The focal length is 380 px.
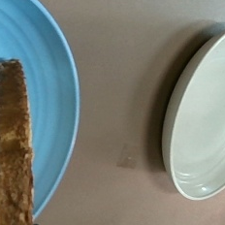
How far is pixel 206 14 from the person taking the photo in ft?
1.292

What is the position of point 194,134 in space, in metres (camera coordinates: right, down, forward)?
(0.088, 0.024, 0.443)

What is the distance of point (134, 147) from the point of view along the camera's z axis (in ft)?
1.244

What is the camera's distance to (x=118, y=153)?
364mm

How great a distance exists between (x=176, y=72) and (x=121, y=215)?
157 mm

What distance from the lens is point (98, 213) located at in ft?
1.215

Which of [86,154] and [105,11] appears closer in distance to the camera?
[105,11]

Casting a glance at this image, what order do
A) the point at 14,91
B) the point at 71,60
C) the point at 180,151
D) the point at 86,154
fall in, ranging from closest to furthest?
the point at 14,91 → the point at 71,60 → the point at 86,154 → the point at 180,151

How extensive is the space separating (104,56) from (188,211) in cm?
27.8

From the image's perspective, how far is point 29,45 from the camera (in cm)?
23.9

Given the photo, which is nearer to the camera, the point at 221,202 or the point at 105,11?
the point at 105,11

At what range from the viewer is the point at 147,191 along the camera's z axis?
1.380 feet

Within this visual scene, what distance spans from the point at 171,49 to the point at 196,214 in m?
0.250

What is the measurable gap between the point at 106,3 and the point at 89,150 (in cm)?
12.5

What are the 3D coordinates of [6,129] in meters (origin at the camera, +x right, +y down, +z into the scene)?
(-0.041, 0.007, 0.142)

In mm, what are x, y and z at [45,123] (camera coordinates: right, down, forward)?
(-48, 8, 266)

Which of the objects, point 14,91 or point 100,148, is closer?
point 14,91

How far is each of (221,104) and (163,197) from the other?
0.413ft

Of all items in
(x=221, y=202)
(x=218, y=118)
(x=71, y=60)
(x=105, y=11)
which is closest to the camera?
(x=71, y=60)

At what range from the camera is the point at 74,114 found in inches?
10.46

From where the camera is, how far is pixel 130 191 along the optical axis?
1.306 feet

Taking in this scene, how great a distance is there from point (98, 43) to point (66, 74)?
0.186 ft

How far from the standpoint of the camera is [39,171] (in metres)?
0.269
